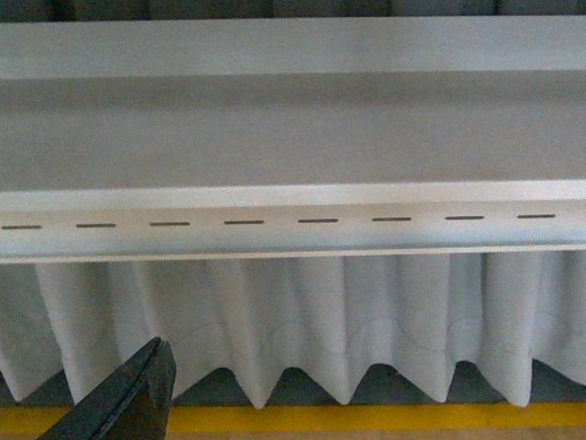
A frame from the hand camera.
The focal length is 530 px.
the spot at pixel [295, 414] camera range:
790 millimeters
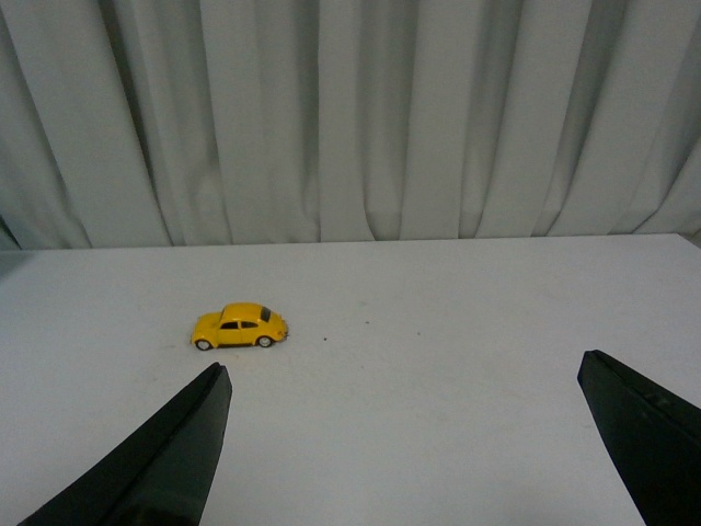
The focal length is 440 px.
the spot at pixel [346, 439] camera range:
390 millimeters
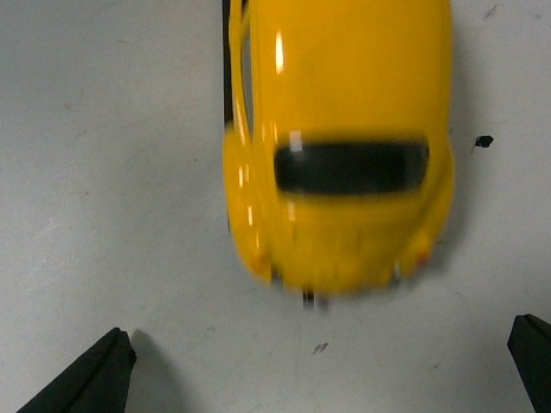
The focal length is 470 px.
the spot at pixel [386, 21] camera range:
80 millimeters
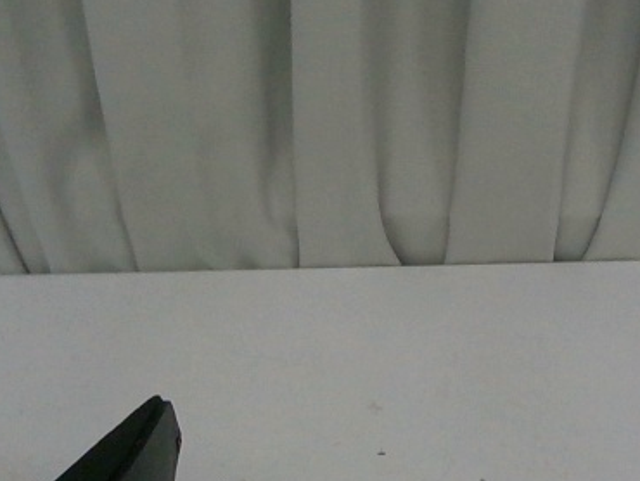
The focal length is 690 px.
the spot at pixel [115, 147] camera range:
535 millimeters
